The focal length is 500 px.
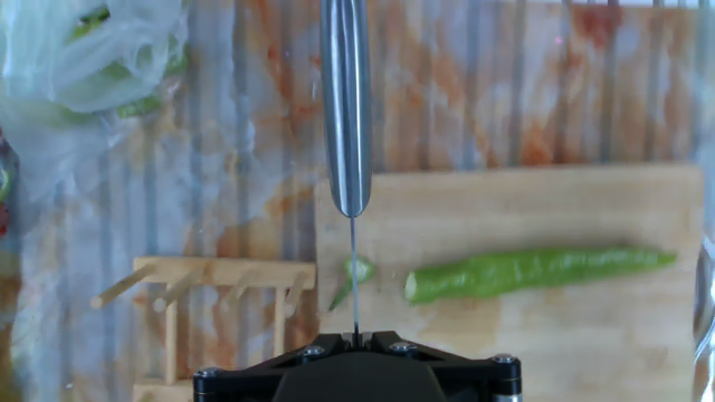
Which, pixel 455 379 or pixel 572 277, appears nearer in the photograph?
pixel 455 379

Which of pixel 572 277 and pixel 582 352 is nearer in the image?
pixel 572 277

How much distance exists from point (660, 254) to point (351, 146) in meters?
0.39

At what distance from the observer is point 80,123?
396mm

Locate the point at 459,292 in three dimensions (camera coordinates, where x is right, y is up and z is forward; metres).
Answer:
(0.081, -0.069, 0.418)

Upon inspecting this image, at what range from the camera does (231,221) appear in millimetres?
451

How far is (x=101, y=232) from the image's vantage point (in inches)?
17.73

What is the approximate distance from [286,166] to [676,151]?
1.140 ft

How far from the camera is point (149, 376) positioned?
46.6 cm

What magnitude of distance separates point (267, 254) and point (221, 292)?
5.4cm

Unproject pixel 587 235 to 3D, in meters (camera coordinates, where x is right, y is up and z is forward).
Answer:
(0.196, -0.023, 0.441)

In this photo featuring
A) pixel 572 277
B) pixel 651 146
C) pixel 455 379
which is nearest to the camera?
pixel 455 379

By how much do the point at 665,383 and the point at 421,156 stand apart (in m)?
0.30

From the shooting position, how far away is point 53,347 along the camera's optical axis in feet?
1.52

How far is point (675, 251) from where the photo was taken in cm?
44.4

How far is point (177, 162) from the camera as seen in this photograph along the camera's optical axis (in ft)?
1.46

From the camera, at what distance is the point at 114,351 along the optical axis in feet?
1.52

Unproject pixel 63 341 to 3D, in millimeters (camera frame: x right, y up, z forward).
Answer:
(-273, -121, 462)

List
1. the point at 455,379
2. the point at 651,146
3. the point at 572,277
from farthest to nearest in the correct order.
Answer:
the point at 651,146 → the point at 572,277 → the point at 455,379

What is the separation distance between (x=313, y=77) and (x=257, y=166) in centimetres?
9.2

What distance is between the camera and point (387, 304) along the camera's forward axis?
0.44 m

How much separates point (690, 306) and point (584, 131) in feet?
0.60

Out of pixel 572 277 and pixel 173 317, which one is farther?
pixel 173 317
